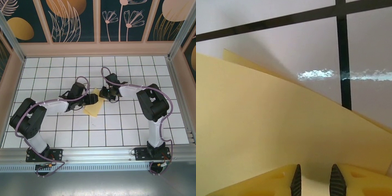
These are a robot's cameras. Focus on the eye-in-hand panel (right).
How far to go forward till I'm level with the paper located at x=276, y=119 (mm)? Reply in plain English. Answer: The forward offset of the paper located at x=276, y=119 from the gripper's fingertips along the gripper's axis is 17 millimeters.
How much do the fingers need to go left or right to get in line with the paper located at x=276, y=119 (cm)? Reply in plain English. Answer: In the left-right direction, the paper located at x=276, y=119 is displaced from the claw by 2.0 centimeters left.
